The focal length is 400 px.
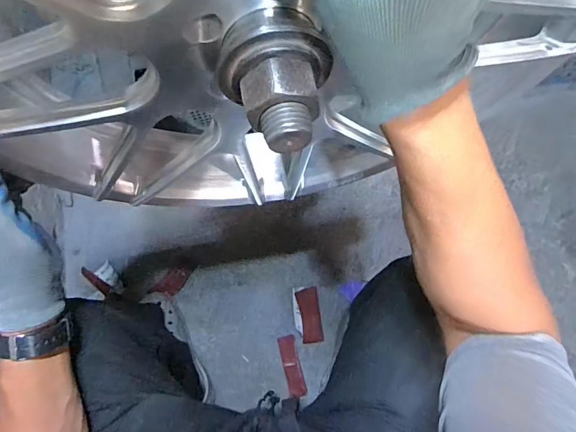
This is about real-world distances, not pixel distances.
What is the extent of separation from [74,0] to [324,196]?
31.52 inches

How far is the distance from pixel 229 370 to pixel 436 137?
755 mm

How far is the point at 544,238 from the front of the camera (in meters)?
0.939

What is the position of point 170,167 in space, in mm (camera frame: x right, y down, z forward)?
(-134, -55, 456)

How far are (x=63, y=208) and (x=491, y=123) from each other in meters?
1.085

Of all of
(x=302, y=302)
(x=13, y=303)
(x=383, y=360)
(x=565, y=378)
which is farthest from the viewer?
(x=302, y=302)

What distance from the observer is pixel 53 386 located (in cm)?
37.1

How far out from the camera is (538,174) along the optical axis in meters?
0.989

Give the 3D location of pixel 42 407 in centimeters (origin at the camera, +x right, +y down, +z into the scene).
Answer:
(-22.3, 17.5, 36.2)

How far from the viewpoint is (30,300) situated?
348 mm

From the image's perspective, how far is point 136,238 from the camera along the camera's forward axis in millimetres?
937

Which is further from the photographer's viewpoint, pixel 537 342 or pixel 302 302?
pixel 302 302

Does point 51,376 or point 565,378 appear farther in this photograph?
point 51,376

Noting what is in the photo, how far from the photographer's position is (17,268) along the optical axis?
0.336 metres

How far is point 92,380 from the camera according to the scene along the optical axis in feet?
1.371

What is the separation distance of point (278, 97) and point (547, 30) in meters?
0.261

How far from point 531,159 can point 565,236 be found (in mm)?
204

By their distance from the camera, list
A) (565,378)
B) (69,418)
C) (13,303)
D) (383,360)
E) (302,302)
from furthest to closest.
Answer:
(302,302), (383,360), (69,418), (13,303), (565,378)

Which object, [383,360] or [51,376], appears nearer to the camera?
[51,376]

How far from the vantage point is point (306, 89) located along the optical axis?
0.931 feet

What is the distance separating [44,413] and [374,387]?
13.84 inches

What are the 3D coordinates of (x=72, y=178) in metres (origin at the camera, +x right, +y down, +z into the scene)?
(-0.231, -0.040, 0.428)

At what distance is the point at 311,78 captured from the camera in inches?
11.36
